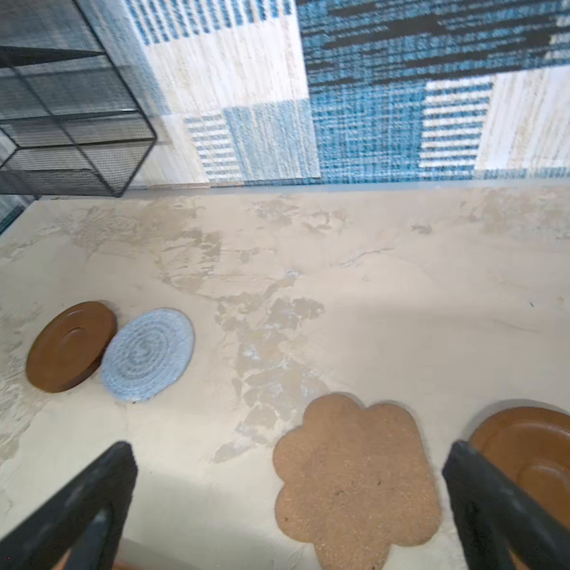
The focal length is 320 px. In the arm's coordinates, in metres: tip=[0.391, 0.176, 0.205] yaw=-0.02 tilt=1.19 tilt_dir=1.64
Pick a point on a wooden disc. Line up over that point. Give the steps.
Wooden disc: pixel (72, 341)
Going straight down, the gripper lands at: (345, 532)
Gap right in the picture ≈ -0.308 m
Gap up in the picture ≈ 0.183 m
Picture right, in the arm's axes = (cos(yaw), sin(yaw)) = (cos(-0.02), sin(-0.02)) = (1.000, -0.020)
Picture up, in the arm's axes = (-sin(yaw), cos(yaw)) = (0.020, 1.000)
Move = gap right × picture right + gap up × picture up = -0.308 × (1.000, -0.020) + 0.183 × (0.020, 1.000) = (-0.304, 0.189) m
New position = tip + move = (0.391, 0.176) + (-0.304, 0.189) = (0.087, 0.365) m
Distance to move = √((-0.304)² + 0.189²) = 0.358 m
Lined up before the move (within 0.02 m)? 0.358 ≥ 0.02, so no
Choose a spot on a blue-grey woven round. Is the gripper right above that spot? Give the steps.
Blue-grey woven round: pixel (148, 353)
Going straight down, the gripper lands at: (345, 532)
Gap right in the picture ≈ -0.198 m
Gap up in the picture ≈ 0.154 m
Picture right, in the arm's axes = (cos(yaw), sin(yaw)) = (cos(-0.02), sin(-0.02)) = (1.000, -0.020)
Picture up, in the arm's axes = (-sin(yaw), cos(yaw)) = (0.020, 1.000)
Move = gap right × picture right + gap up × picture up = -0.198 × (1.000, -0.020) + 0.154 × (0.020, 1.000) = (-0.195, 0.158) m
New position = tip + move = (0.391, 0.176) + (-0.195, 0.158) = (0.196, 0.334) m
Distance to move = √((-0.195)² + 0.158²) = 0.251 m
Lined up (within 0.02 m)? 0.251 ≥ 0.02, so no
